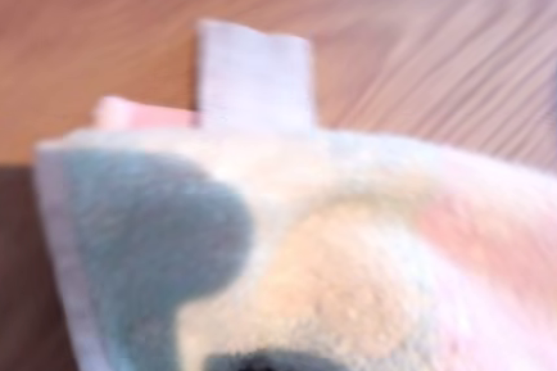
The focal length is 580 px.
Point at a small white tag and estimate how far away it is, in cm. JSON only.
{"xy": [253, 75], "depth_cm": 15.4}
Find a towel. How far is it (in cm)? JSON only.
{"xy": [354, 283], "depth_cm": 13.5}
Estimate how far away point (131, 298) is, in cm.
12.7
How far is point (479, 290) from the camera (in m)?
0.142
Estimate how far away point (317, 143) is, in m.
0.144
